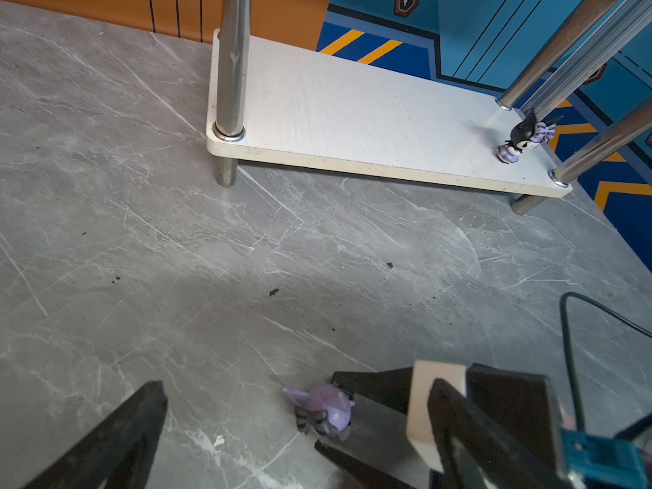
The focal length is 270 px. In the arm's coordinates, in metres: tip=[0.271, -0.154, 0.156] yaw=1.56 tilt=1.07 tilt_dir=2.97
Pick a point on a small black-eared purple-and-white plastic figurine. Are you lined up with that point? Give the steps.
Small black-eared purple-and-white plastic figurine: at (323, 406)
Where the gripper would land if it went straight down: (240, 417)
Error right in the picture ≈ 0.054 m
Error up in the picture ≈ 0.005 m
Picture right, in the arm's axes = (cos(yaw), sin(yaw)) = (cos(1.56), sin(1.56)) = (0.011, 1.000)
Picture up, in the arm's axes = (-sin(yaw), cos(yaw)) = (-1.000, 0.011)
Move = error right × picture right + error up × picture up = 0.054 × (0.011, 1.000) + 0.005 × (-1.000, 0.011) = (-0.004, 0.054) m
Goal = tip + move = (0.271, -0.154) + (-0.004, 0.054) = (0.267, -0.100) m
Distance to move = √((-0.004)² + 0.054²) = 0.054 m
Lined up (within 0.02 m)? 0.054 ≥ 0.02, so no
